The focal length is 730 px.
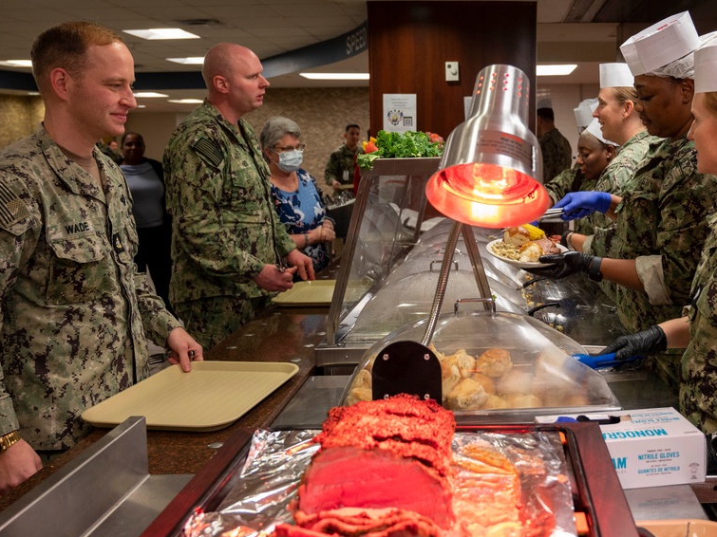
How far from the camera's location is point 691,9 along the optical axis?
5523 mm

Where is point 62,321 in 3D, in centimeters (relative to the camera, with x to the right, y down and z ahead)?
(-77, 14, 195)

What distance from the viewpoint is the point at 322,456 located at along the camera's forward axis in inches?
38.5

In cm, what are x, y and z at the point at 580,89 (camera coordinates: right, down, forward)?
(511, -412, 1663)

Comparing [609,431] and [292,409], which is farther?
[292,409]

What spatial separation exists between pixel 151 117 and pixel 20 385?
821 inches

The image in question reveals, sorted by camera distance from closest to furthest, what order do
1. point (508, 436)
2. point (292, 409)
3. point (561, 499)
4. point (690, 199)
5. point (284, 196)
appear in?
point (561, 499), point (508, 436), point (292, 409), point (690, 199), point (284, 196)

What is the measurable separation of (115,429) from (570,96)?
16.8m

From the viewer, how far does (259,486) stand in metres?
1.07

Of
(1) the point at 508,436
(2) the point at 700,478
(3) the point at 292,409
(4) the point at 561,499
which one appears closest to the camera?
(4) the point at 561,499

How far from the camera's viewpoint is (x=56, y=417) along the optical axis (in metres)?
1.94

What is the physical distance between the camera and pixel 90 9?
8.18m

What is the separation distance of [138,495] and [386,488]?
633 mm

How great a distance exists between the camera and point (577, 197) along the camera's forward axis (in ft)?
9.56

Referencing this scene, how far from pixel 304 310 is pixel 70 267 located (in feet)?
4.35

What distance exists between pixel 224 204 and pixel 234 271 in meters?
0.32

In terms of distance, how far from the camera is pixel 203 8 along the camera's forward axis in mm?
8084

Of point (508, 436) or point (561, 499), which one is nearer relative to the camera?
point (561, 499)

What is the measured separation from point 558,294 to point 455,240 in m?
1.50

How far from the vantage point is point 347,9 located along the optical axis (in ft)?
26.7

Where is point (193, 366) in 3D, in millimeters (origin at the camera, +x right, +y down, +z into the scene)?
(-492, 294, 2223)

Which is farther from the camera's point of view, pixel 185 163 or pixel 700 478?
pixel 185 163

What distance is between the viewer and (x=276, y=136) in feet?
14.8
